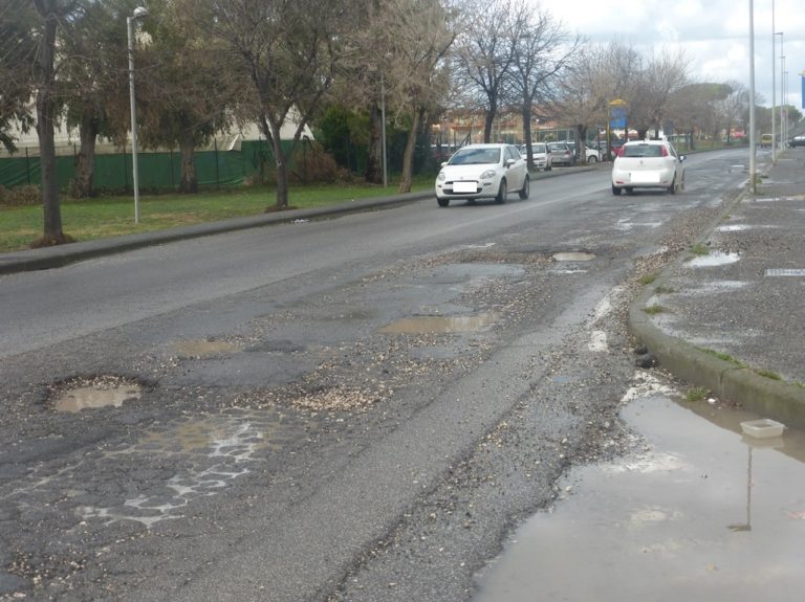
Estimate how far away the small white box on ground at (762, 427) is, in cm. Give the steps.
Edge pixels: (741, 431), (785, 427)
Real size ≈ 25.5 cm
Size in pixels = √((785 − 741)² + (431 − 427)²) = 44 px
Focal length ≈ 1060 px
Distance = focal length × real size / size in pixels = 1060 × 25.5 / 44 = 614.3 cm
